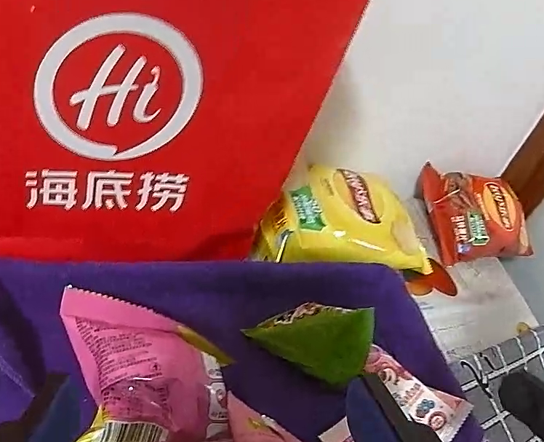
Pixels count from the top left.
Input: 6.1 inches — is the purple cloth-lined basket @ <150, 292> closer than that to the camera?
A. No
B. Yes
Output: A. No
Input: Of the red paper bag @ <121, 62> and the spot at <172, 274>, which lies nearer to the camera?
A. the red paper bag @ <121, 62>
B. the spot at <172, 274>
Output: A. the red paper bag @ <121, 62>
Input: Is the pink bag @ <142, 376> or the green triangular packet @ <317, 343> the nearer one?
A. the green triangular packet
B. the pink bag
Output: B. the pink bag
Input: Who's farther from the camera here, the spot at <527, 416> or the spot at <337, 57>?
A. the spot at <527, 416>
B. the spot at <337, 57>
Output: B. the spot at <337, 57>
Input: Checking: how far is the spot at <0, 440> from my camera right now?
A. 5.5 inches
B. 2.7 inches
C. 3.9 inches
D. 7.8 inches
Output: B. 2.7 inches
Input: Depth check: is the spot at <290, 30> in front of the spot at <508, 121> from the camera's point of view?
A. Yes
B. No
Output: A. Yes
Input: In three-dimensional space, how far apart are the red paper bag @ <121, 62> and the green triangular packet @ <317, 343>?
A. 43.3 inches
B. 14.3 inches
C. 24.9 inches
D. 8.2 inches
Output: D. 8.2 inches
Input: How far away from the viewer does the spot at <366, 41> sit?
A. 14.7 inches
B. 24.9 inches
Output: A. 14.7 inches
